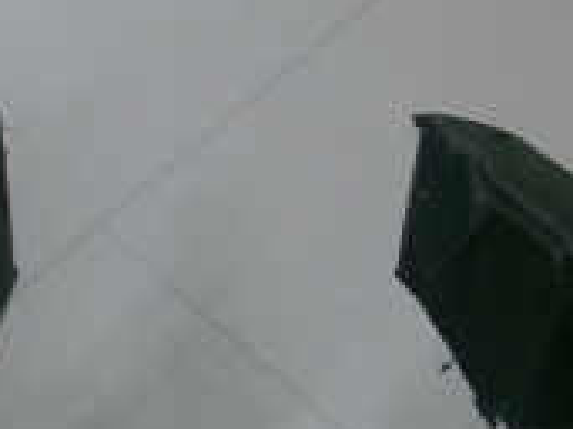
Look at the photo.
Prompt: In this image, which is closer: the spot at pixel (x=450, y=45) or the spot at pixel (x=189, y=132)?
A. the spot at pixel (x=450, y=45)
B. the spot at pixel (x=189, y=132)
Response: B. the spot at pixel (x=189, y=132)

Prompt: Is the gap between the camera and the spot at pixel (x=541, y=95) smaller than 400 mm?
A. No
B. Yes
Response: B. Yes

Prompt: Distance of the spot at pixel (x=366, y=159) from the lens?
A. 857 mm
B. 198 mm
C. 411 mm
D. 1784 mm
Response: B. 198 mm

Prompt: Camera-to-spot at pixel (x=179, y=122) range?
A. 438 mm
B. 291 mm
C. 193 mm
D. 129 mm
Response: C. 193 mm

Prompt: Judging by depth only, is the spot at pixel (x=222, y=92) nearer to the viewer than the spot at pixel (x=346, y=303)?
A. Yes
B. No
Response: B. No

